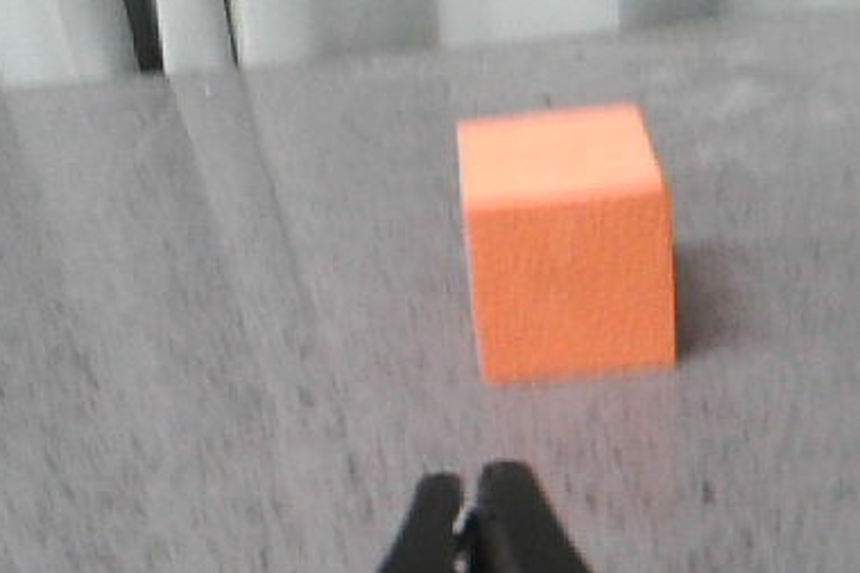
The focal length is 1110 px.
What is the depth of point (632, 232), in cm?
31.6
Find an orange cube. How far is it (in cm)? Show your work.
Location: (564, 241)
Edge pixels: (466, 253), (673, 232)
Span in the image = √((673 - 466)² + (253 - 232)²) = 208 px
True span ≈ 5.9 cm
Distance = focal length · true span / span in the image = 1110 · 5.9 / 208 = 31.5 cm
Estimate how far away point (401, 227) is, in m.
0.45
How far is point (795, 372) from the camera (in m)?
0.33
